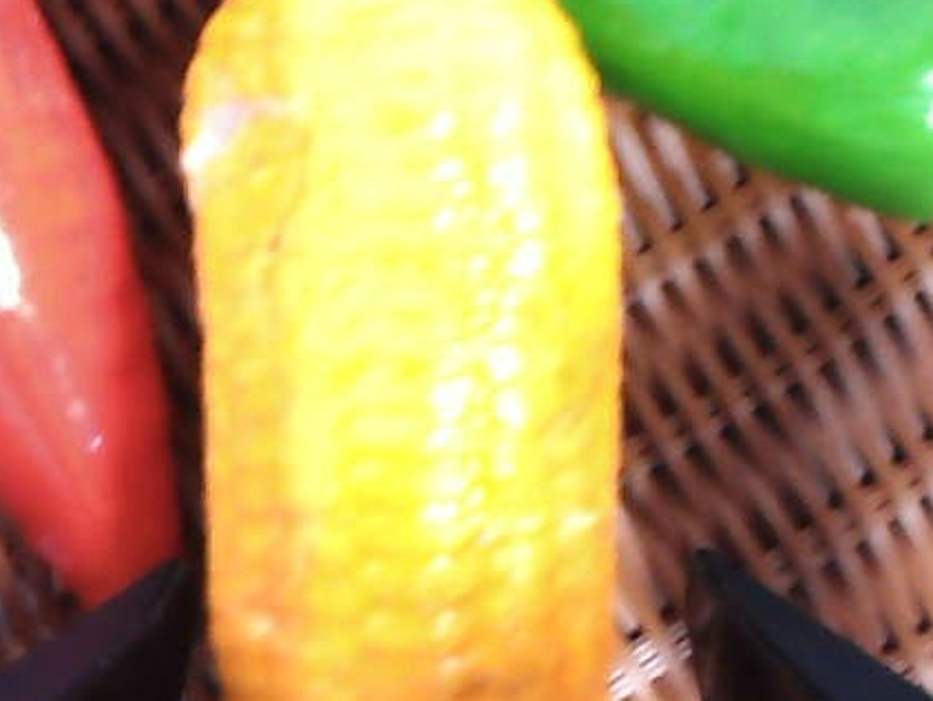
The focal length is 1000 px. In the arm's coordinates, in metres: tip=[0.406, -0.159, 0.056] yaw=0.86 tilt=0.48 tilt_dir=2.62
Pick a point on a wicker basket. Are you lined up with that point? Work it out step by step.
Wicker basket: pixel (885, 407)
Spot straight below the gripper: (451, 583)
Offset right in the image ≈ 0.059 m
Offset up in the image ≈ 0.022 m
Image right, in the arm's axes = (cos(yaw), sin(yaw)) = (cos(0.86), sin(0.86)) = (0.652, 0.758)
Image up, in the arm's axes = (-sin(yaw), cos(yaw)) = (-0.758, 0.652)
Move = offset right · image right + offset up · image up = 0.059 · (0.652, 0.758) + 0.022 · (-0.758, 0.652) = (0.022, 0.059) m
Target = tip + move = (0.406, -0.159) + (0.022, 0.059) = (0.428, -0.100) m
Length of the move = √(0.022² + 0.059²) = 0.063 m
Lined up (within 0.02 m)? 0.063 ≥ 0.02, so no
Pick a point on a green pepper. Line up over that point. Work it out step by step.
Green pepper: pixel (856, 43)
Spot straight below the gripper: (451, 583)
Offset right in the image ≈ 0.046 m
Offset up in the image ≈ 0.059 m
Image right, in the arm's axes = (cos(yaw), sin(yaw)) = (cos(0.86), sin(0.86)) = (0.652, 0.758)
Image up, in the arm's axes = (-sin(yaw), cos(yaw)) = (-0.758, 0.652)
Move = offset right · image right + offset up · image up = 0.046 · (0.652, 0.758) + 0.059 · (-0.758, 0.652) = (-0.015, 0.073) m
Target = tip + move = (0.406, -0.159) + (-0.015, 0.073) = (0.391, -0.086) m
Length of the move = √((-0.015)² + 0.073²) = 0.075 m
Lined up before the move (within 0.02 m)? 0.075 ≥ 0.02, so no
